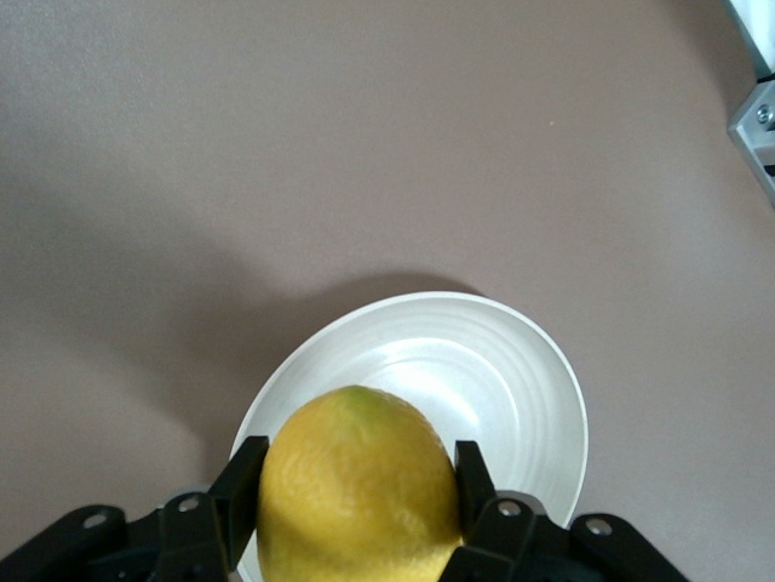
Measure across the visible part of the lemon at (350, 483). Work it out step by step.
Physical size ≈ 5.6 cm
Edges: (260, 483), (454, 483)
Apparent size = 454 - 260 = 194 px
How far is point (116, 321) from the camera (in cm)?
20.6
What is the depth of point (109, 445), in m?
0.213
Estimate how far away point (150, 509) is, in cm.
22.4
